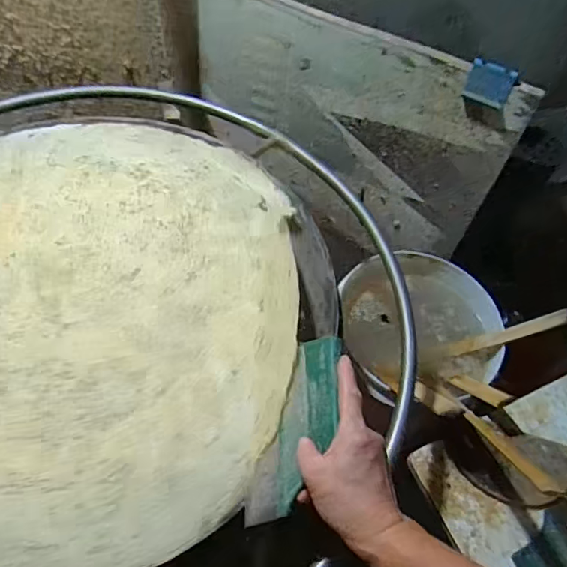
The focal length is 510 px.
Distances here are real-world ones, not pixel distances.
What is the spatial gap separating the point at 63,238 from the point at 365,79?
22.07 inches

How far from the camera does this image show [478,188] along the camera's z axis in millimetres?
907

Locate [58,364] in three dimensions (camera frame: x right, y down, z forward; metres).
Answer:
(-0.250, 0.090, 0.563)

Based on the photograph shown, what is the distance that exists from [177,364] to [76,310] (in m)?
0.14

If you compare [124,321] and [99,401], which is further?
[124,321]

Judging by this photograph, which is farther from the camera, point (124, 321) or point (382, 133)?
point (382, 133)

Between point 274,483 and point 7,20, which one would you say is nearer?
point 274,483

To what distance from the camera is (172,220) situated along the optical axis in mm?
686

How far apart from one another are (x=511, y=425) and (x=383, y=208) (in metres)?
0.49

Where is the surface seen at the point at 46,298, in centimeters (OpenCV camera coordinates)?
(-28.4, 1.7, 60.5)

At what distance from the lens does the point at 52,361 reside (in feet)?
1.85

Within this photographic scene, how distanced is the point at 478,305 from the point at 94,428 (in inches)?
25.47

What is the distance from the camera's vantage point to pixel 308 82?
0.93 metres

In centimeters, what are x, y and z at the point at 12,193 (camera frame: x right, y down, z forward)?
(-37.2, -12.3, 69.5)

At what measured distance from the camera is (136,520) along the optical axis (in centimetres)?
48.2

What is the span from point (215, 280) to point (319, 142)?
480 mm

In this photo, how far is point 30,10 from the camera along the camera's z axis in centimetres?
82.5

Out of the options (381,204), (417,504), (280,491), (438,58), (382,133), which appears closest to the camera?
(280,491)

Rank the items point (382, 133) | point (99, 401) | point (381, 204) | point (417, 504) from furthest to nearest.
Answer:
1. point (381, 204)
2. point (382, 133)
3. point (417, 504)
4. point (99, 401)

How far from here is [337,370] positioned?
476 mm

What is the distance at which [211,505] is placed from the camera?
49.1 centimetres

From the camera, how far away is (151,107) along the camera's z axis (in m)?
1.03
